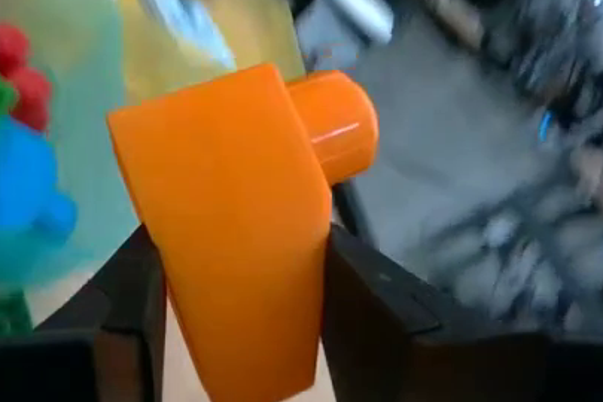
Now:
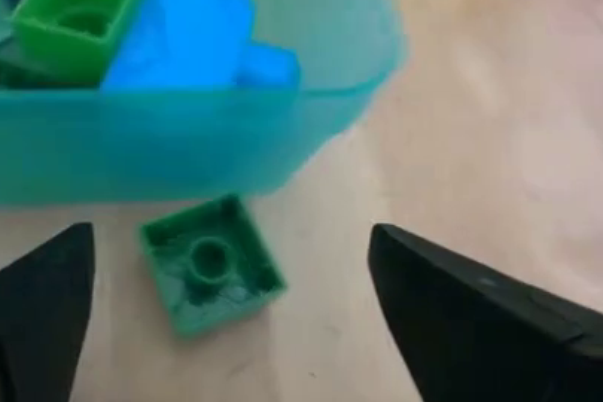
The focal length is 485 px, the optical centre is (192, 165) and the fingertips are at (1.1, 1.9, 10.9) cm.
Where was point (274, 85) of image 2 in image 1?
[59, 223]
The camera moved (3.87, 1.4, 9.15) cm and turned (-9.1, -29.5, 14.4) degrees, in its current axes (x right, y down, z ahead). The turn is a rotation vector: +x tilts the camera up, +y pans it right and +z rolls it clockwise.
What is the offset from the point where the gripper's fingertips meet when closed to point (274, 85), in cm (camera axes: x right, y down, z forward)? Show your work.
Match in image 1: (59, 223)
Lens distortion: small
With the camera's turn undone = (59, 223) rotated by (9.1, 29.5, -14.4) degrees = (321, 144)
Parallax in y = 144 - 85 = 59 px
Pixels from centre = 144 - 165 = -21 px
Depth = (focal length × move down - pixels from centre × move ahead) / parallax = (485 × 1.4 - (-21) × 9.15) / 59 = (679 - (-192.15)) / 59 = 871.15 / 59 = 14.8 cm
Right of the camera = (x - centre x) × depth / focal length = (274 - 192) × 14.8 / 485 = 2.5 cm
Down from the camera = (y - centre y) × depth / focal length = (85 - 165) × 14.8 / 485 = -2.4 cm
Offset = (right, down, depth) - fingertips = (2.5, -2.4, 14.8) - (1.1, 1.9, 10.9) = (1.4, -4.3, 3.9) cm
Between the fingers? no
